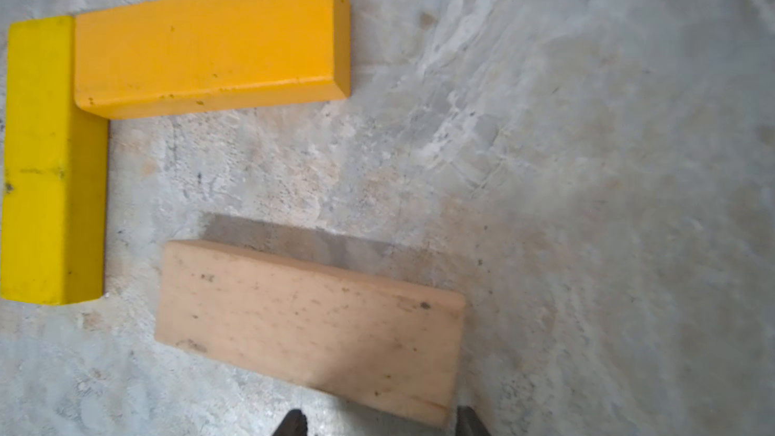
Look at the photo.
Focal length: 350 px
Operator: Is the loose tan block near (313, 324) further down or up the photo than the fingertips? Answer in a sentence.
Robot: In the photo, the loose tan block near (313, 324) appears further up.
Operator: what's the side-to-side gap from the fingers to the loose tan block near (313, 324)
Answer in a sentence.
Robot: With respect to the gripper tips, the lateral displacement of the loose tan block near (313, 324) is 1.8 cm left.
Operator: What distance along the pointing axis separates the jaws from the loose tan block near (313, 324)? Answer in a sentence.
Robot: In the pointing direction, the distance still to close between the jaws and the loose tan block near (313, 324) is 1.1 cm.
